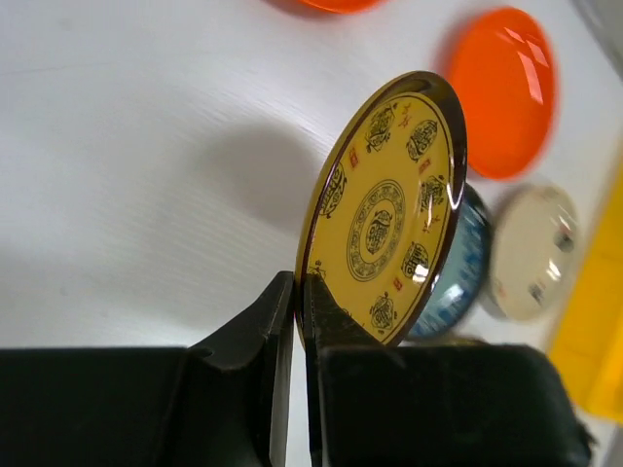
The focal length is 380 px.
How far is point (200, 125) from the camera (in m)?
0.241
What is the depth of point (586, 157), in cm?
44.7
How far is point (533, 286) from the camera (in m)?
0.434
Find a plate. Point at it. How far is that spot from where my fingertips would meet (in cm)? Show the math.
Where the fingertips would meet: at (299, 280), depth ≈ 14.9 cm
Plate: at (463, 274), depth ≈ 37.0 cm
Ahead = object depth − fingertip depth = 37.0 − 14.9 = 22.1 cm
Right of the fingertips ≈ 15.2 cm
Down from the fingertips ≈ 1.9 cm
Total distance = √(ahead² + right² + down²) = √(22.1² + 15.2² + 1.9²) = 26.9 cm
